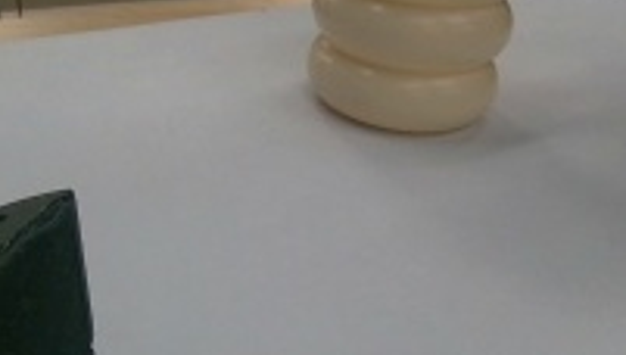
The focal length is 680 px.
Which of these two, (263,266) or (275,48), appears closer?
(263,266)

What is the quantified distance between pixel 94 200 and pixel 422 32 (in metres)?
0.16

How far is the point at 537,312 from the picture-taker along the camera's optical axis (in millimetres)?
232

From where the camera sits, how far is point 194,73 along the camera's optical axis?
393 millimetres

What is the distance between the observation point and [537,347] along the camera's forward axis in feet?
0.71

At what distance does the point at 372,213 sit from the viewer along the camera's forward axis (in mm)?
279

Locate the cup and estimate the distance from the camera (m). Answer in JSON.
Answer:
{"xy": [412, 14], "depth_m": 0.314}

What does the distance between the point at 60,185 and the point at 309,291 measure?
0.12 metres

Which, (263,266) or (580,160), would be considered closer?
(263,266)

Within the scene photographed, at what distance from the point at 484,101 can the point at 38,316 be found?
296mm

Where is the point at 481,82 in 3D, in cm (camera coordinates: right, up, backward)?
(8.5, 4.8, -33.9)

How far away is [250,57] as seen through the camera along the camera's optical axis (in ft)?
1.38

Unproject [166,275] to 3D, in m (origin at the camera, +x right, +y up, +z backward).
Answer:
(-0.050, -0.034, -0.233)

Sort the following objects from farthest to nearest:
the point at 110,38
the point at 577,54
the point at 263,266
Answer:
the point at 577,54 → the point at 110,38 → the point at 263,266

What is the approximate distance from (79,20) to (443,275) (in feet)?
1.14

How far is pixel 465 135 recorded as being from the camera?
0.35 meters

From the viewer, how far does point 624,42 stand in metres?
0.52

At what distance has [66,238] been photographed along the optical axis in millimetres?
87
